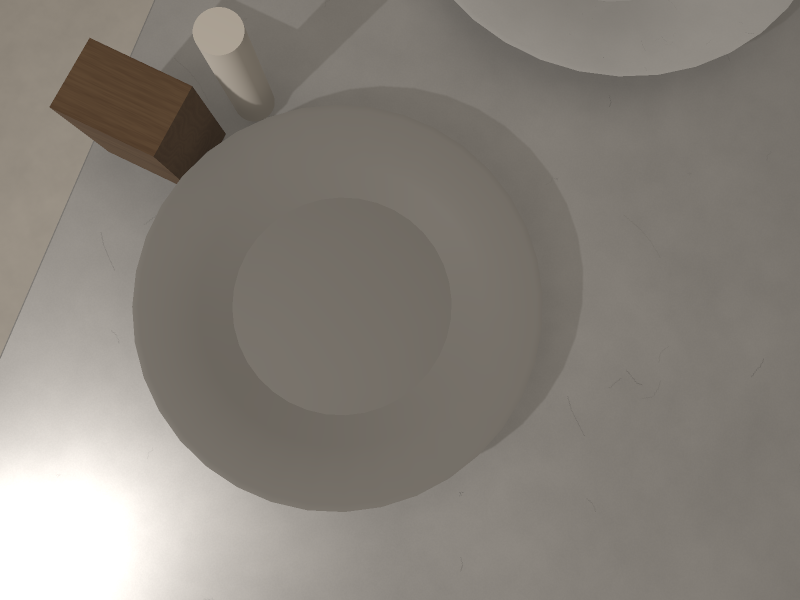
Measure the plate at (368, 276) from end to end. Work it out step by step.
Physical size ≈ 20.7 cm
Edge pixels: (193, 452), (481, 164)
Size in the image = sqrt((481 - 193)^2 + (452 - 164)^2) = 407 px
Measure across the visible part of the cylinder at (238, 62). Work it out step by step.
Physical size ≈ 2.1 cm
Edge pixels: (214, 74), (255, 54)
Size in the image = sqrt((255 - 214)^2 + (74 - 54)^2) = 46 px
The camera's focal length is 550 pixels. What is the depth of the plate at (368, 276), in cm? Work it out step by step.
Distance = focal length * physical size / size in the image = 550 * 20.7 / 407 = 28.0 cm
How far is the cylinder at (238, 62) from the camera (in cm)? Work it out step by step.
Distance = focal length * physical size / size in the image = 550 * 2.1 / 46 = 25.1 cm
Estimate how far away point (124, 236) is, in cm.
30.3
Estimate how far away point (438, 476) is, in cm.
27.1
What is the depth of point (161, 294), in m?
0.282
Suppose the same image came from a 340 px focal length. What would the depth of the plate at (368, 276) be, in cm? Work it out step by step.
Distance = focal length * physical size / size in the image = 340 * 20.7 / 407 = 17.3 cm
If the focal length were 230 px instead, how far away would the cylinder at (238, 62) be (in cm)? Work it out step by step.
Distance = focal length * physical size / size in the image = 230 * 2.1 / 46 = 10.5 cm
